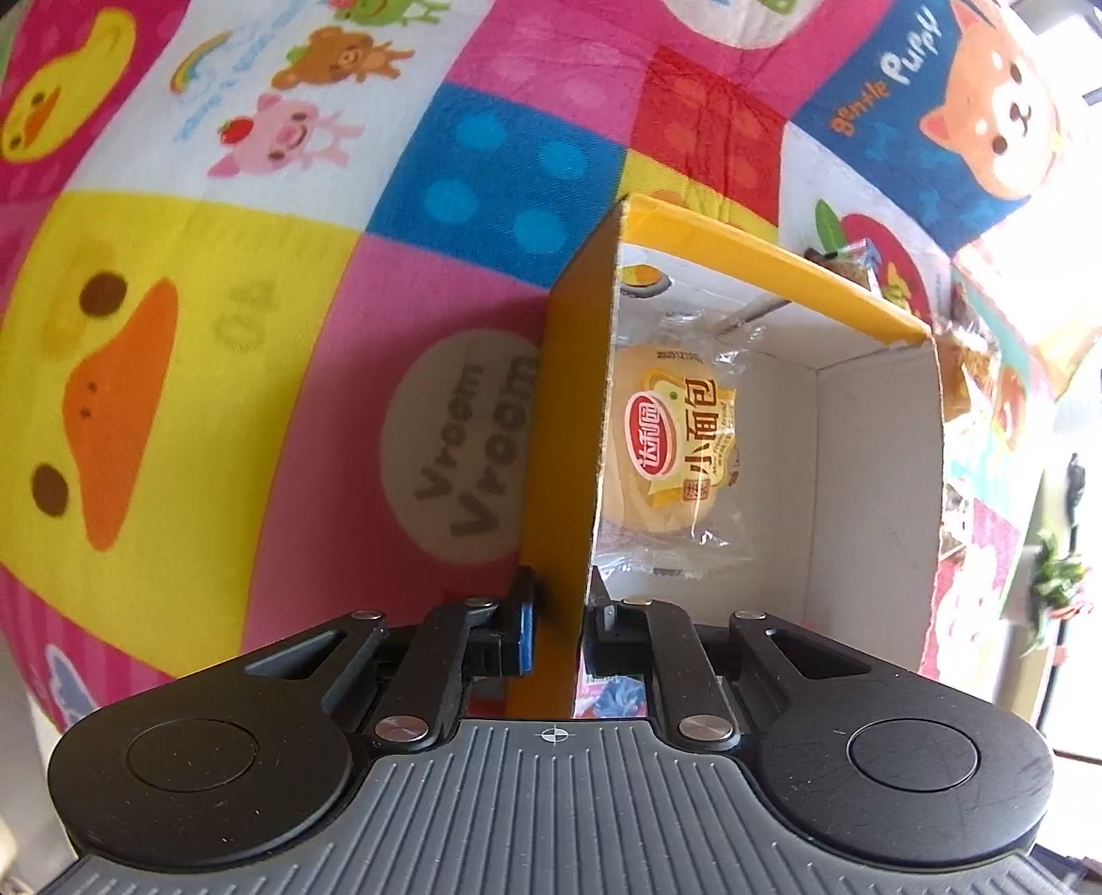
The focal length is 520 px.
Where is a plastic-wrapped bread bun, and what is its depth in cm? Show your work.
Location: (671, 451)
Edge pixels: (665, 532), (681, 350)
Size in pixels = sqrt((681 - 665)^2 + (532 - 350)^2) = 183 px
Physical size: about 6.9 cm
Depth = focal length * physical size / size in pixels = 520 * 6.9 / 183 = 19.6 cm
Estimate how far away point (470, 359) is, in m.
0.20
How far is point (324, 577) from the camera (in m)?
0.18
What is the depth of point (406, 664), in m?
0.07
